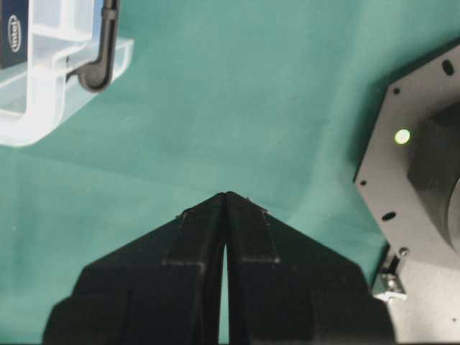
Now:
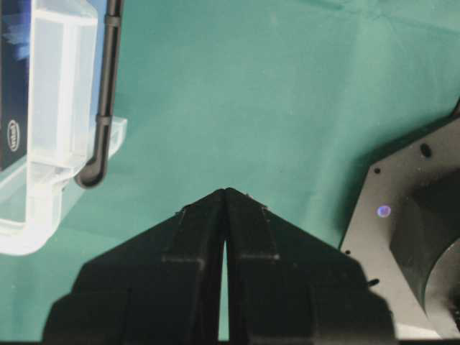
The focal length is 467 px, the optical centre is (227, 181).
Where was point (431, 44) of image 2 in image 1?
out of view
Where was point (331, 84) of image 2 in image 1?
out of view
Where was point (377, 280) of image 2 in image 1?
[393, 214]
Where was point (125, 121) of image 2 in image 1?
[131, 41]
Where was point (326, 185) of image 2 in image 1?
[341, 111]
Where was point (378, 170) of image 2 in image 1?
[397, 91]
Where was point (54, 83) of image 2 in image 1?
out of view
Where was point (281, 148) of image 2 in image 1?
[294, 71]
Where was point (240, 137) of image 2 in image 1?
[251, 60]
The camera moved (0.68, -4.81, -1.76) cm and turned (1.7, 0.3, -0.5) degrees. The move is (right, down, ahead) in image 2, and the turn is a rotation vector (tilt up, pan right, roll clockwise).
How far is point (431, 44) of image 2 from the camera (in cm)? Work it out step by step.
In image 1: out of view, so can't triangulate
Depth by eye ≈ 34.8 cm
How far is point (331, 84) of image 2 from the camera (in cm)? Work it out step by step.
In image 1: out of view, so can't triangulate
Depth by eye ≈ 36.7 cm
